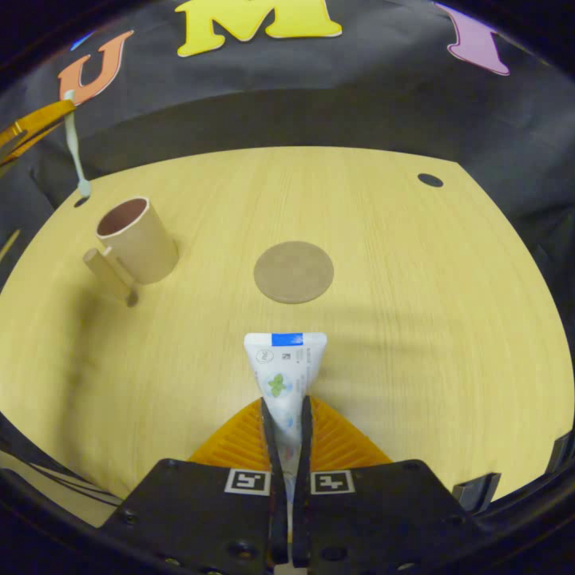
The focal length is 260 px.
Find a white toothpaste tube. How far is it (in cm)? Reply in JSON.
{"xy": [283, 354], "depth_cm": 13.6}
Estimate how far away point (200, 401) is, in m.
0.21
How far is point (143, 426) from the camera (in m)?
0.20
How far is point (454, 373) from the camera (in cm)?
20.2
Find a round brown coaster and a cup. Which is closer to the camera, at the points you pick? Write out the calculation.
Round brown coaster: at (295, 272), depth ≈ 27.3 cm
Cup: at (131, 232), depth ≈ 21.2 cm
Compare the depths: 21.2 < 27.3
Answer: cup
